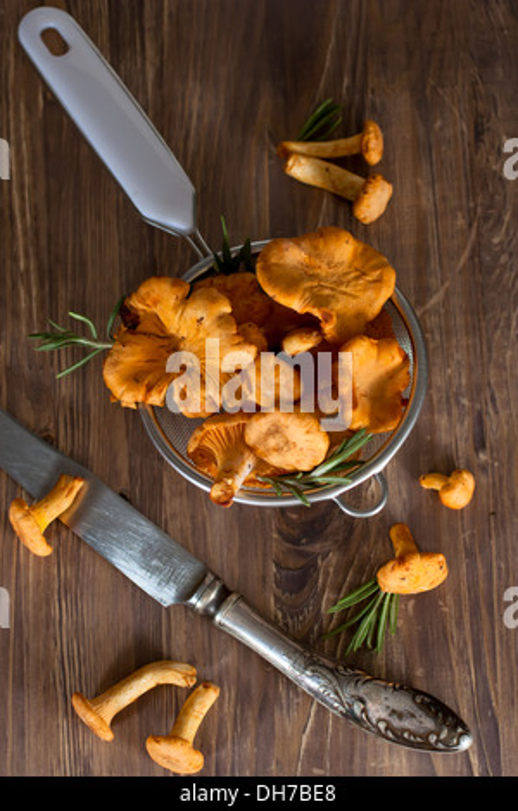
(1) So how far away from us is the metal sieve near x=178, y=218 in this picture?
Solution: About 53.6 centimeters.
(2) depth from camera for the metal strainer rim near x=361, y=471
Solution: About 51.8 centimeters.
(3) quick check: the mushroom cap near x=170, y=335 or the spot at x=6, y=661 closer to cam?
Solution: The mushroom cap near x=170, y=335.
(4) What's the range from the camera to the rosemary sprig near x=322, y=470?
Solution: About 49.1 centimeters.
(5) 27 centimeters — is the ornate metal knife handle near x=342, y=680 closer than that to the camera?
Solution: No.
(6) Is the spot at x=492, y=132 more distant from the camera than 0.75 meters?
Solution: No.
